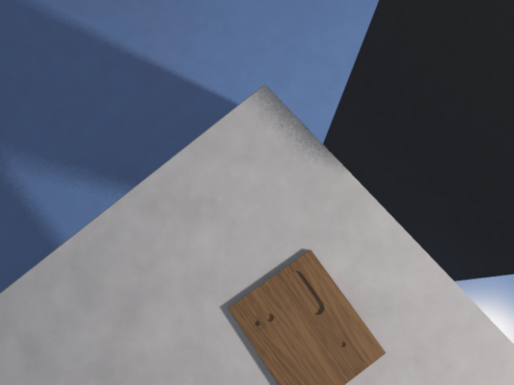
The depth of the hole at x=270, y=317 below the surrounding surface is 0.004 meters.
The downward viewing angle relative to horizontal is 76 deg.
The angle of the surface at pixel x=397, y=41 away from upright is 0 deg.
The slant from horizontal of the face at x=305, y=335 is 0 deg.
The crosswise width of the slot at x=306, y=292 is 0.021 meters.
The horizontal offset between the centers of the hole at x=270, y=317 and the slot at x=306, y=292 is 0.064 meters.
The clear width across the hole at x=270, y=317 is 0.011 meters.
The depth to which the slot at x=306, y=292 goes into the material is 0.005 meters.
